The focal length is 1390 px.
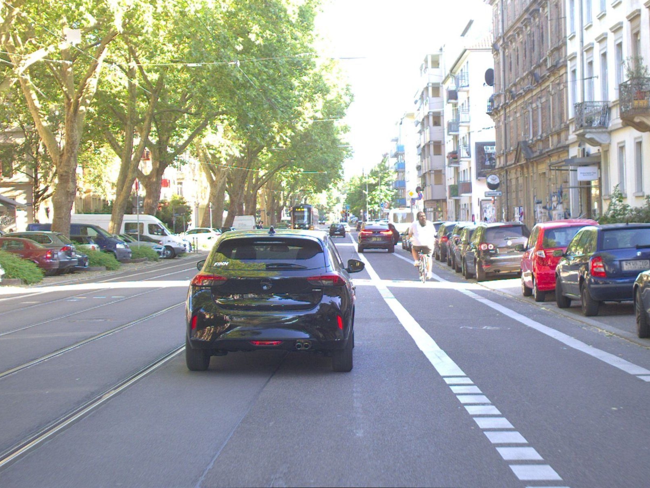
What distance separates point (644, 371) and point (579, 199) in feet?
154

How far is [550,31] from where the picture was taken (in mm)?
69988

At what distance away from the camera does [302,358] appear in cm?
1405

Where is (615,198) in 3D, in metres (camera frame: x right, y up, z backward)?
(11.10, 1.73, -53.14)

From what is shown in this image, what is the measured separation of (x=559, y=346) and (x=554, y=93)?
5256 cm

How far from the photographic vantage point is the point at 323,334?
13.2 metres

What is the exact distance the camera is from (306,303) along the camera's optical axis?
13.4 meters

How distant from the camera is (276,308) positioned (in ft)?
43.6

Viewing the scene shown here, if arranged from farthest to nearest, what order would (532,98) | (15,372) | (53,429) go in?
1. (532,98)
2. (15,372)
3. (53,429)

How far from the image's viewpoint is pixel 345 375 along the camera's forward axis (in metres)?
13.7

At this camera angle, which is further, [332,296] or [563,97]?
[563,97]

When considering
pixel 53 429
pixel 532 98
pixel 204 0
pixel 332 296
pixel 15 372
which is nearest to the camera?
pixel 53 429

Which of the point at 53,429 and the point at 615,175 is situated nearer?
the point at 53,429

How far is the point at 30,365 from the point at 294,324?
3.88 metres

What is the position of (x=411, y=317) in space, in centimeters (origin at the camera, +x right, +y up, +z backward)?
(142, -121, -2295)

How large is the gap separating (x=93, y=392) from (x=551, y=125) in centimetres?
5936

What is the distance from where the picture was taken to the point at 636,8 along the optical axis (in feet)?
159

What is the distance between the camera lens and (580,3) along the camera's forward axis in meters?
59.6

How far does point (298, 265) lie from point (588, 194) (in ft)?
157

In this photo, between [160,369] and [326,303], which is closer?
[326,303]

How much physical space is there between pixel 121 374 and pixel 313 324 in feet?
7.80

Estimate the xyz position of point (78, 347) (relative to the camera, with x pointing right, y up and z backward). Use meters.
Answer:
(-3.19, -1.32, -17.99)

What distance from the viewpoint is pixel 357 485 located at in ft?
26.7
